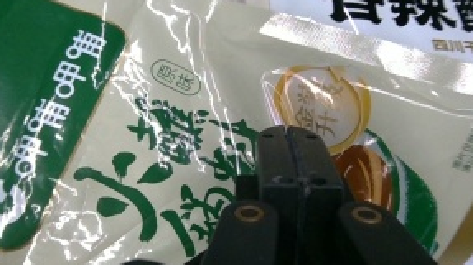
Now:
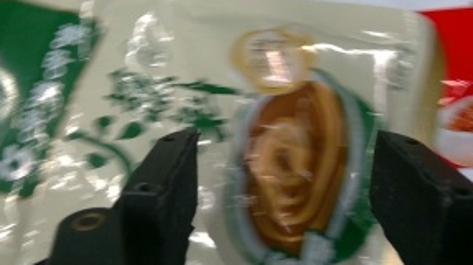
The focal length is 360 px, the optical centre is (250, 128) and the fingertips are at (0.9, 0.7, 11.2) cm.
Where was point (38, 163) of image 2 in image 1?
[38, 205]
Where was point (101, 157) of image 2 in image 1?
[117, 203]
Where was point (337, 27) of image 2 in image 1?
[400, 80]
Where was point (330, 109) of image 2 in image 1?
[382, 181]
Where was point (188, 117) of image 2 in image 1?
[224, 164]
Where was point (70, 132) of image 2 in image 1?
[80, 168]
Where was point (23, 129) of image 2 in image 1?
[23, 158]
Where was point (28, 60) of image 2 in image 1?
[33, 68]
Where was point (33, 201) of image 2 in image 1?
[25, 252]
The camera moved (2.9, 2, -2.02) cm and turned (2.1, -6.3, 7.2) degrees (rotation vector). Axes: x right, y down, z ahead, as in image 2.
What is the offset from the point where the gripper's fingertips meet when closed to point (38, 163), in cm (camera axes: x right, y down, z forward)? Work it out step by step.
Same point in image 1: (38, 205)
Lens distortion: small
Without the rotation = (38, 205) rotated by (-2.1, 6.3, -7.2) degrees = (98, 237)
Shift in y = 237 - 163 = 74 px
Pixels from centre = 237 - 128 = 109 px
Depth = (focal length * move down - pixels from centre * move ahead) / shift = (360 * 2 - 109 * (-2.02)) / 74 = (720 - (-220.18)) / 74 = 940.18 / 74 = 12.7 cm
Right of the camera = (x - centre x) * depth / focal length = (38 - 250) * 12.7 / 360 = -7.5 cm
Down from the camera = (y - centre y) * depth / focal length = (163 - 128) * 12.7 / 360 = 1.2 cm
From the fingertips = (right, down, depth) - fingertips = (-7.5, 1.2, 12.7) - (0.9, 0.7, 11.2) = (-8.4, 0.5, 1.5) cm
Between the fingers? no
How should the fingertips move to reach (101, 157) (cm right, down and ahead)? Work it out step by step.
Same point in image 1: (117, 203)
Lens distortion: small
Without the rotation = (117, 203) rotated by (-2.1, 6.3, -7.2) degrees = (170, 228)
Shift in y = 228 - 157 = 71 px
Pixels from centre = 228 - 128 = 100 px
Depth = (focal length * move down - pixels from centre * move ahead) / shift = (360 * 2 - 100 * (-2.02)) / 71 = (720 - (-202)) / 71 = 922 / 71 = 13.0 cm
Right of the camera = (x - centre x) * depth / focal length = (101 - 250) * 13.0 / 360 = -5.4 cm
Down from the camera = (y - centre y) * depth / focal length = (157 - 128) * 13.0 / 360 = 1.0 cm
From the fingertips = (right, down, depth) - fingertips = (-5.4, 1.0, 13.0) - (0.9, 0.7, 11.2) = (-6.3, 0.3, 1.8) cm
Between the fingers? no
